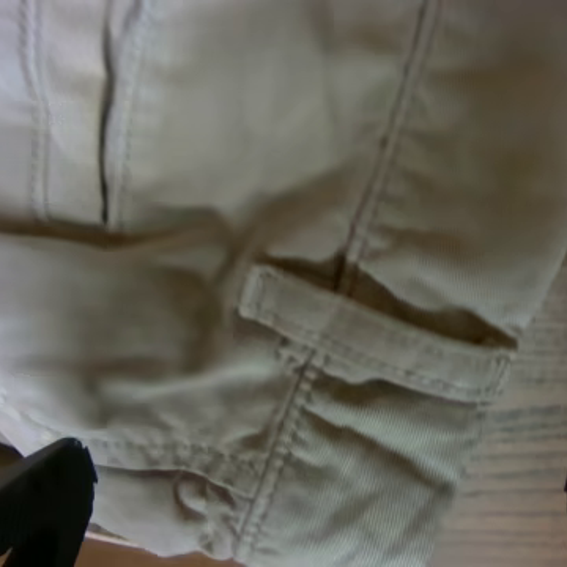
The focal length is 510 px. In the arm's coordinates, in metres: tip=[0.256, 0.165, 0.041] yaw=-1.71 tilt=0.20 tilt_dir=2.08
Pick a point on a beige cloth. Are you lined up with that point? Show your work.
Beige cloth: at (205, 211)
Where the gripper would land: (335, 436)
Gap right in the picture ≈ -0.030 m
Gap up in the picture ≈ 0.037 m
Picture right, in the arm's axes = (cos(yaw), sin(yaw)) = (cos(-1.71), sin(-1.71)) = (-0.139, -0.990)
Picture up, in the arm's axes = (-sin(yaw), cos(yaw)) = (0.990, -0.139)
Move = gap right × picture right + gap up × picture up = -0.030 × (-0.139, -0.990) + 0.037 × (0.990, -0.139) = (0.041, 0.025) m
Goal = tip + move = (0.256, 0.165) + (0.041, 0.025) = (0.297, 0.190) m
Distance to move = √(0.041² + 0.025²) = 0.048 m
Lined up (within 0.02 m)? 0.048 ≥ 0.02, so no
